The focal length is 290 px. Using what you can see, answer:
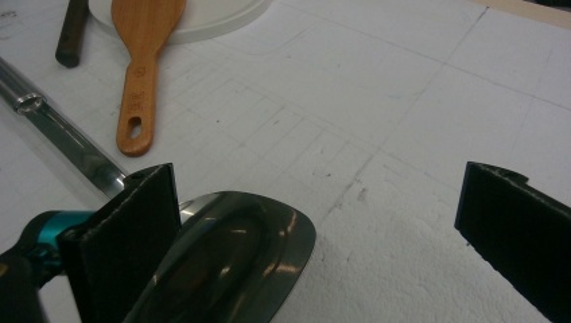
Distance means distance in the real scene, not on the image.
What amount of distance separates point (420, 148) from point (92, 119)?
0.247 m

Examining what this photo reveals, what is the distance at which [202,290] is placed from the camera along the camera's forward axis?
138 millimetres

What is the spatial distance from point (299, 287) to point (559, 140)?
0.685 ft

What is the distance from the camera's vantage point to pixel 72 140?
19.6cm

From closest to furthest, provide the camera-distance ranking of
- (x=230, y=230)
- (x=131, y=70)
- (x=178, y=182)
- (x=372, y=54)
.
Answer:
1. (x=230, y=230)
2. (x=178, y=182)
3. (x=131, y=70)
4. (x=372, y=54)

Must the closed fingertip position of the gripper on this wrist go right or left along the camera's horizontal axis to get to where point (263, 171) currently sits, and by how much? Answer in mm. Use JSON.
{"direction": "left", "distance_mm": 23}

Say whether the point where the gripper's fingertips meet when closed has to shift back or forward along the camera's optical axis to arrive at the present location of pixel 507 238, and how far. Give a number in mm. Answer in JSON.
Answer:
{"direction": "back", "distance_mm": 35}

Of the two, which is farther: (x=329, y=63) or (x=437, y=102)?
(x=329, y=63)

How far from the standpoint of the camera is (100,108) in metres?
0.234

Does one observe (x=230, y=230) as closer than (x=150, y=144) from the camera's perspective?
Yes

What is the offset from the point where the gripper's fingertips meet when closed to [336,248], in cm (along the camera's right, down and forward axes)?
(1.9, 4.2, 4.9)

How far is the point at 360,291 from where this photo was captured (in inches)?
5.83

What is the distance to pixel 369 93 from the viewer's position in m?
0.237

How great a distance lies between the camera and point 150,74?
0.767 ft

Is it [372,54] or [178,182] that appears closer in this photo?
[178,182]

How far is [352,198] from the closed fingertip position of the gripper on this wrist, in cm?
7.7

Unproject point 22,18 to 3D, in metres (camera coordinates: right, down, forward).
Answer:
(-0.294, -0.160, 0.325)

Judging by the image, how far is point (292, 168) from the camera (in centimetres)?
19.4

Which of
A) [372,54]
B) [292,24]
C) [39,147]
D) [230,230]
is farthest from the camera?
[292,24]

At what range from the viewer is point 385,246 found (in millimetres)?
161

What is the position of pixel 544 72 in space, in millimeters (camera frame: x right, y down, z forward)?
(223, -76, 249)

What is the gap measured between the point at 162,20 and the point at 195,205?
0.201m

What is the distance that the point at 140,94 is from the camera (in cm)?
22.2

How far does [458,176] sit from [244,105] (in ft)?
0.524

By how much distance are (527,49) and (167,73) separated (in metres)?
0.331

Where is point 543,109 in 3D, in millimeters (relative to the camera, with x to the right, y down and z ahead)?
(198, -39, 222)

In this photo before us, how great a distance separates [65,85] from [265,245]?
23.3cm
